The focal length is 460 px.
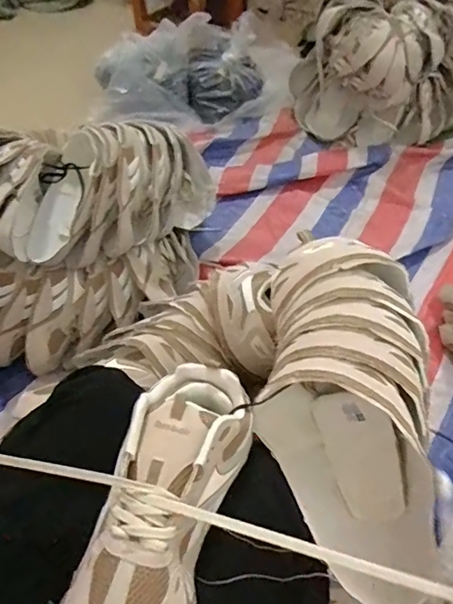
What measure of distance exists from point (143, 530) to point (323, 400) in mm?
230

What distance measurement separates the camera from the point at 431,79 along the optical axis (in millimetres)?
1183

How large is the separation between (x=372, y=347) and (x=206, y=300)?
0.25 meters

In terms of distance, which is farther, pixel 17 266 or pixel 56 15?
pixel 56 15

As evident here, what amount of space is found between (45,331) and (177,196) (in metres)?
0.35

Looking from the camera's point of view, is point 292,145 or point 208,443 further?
point 292,145

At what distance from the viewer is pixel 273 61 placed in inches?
58.28

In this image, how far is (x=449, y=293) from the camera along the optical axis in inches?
34.22

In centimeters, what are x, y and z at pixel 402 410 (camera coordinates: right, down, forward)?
(15.6, 9.6, 40.0)

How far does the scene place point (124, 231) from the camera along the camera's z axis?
0.80m

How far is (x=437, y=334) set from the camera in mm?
877

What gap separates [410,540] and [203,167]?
0.76 m

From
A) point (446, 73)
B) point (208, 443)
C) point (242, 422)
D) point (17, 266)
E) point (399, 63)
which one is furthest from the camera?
point (446, 73)

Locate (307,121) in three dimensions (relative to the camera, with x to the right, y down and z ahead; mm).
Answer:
(223, -495, 1280)

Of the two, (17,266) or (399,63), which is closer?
(17,266)

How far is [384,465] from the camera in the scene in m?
0.47

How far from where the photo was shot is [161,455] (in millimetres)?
394

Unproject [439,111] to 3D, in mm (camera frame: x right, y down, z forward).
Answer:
(551, -492, 1190)

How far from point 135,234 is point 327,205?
1.687 feet

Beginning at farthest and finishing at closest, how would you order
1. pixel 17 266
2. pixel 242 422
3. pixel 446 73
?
pixel 446 73, pixel 17 266, pixel 242 422

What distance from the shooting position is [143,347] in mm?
596

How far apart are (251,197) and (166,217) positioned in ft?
1.05

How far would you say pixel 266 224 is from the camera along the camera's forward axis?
1.08 m
